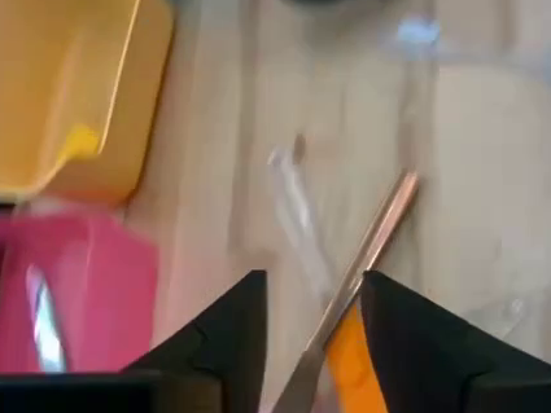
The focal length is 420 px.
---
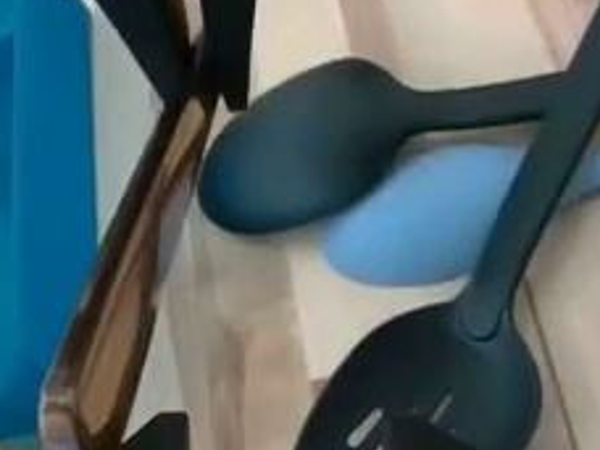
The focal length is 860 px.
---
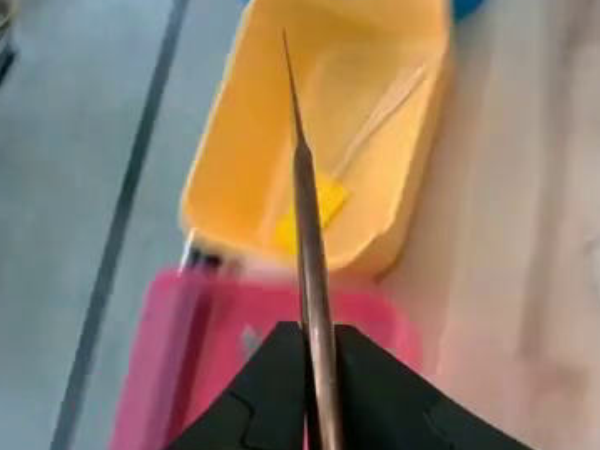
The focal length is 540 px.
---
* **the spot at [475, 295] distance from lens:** 33.7 cm
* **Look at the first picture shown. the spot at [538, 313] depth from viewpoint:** 19.9 cm
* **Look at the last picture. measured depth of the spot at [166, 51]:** 197.3 cm
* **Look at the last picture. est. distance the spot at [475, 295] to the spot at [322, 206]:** 12.4 cm
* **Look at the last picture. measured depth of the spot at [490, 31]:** 38.9 cm
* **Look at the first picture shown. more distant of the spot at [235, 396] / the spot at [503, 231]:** the spot at [503, 231]
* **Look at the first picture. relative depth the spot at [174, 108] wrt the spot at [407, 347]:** 25.0 cm
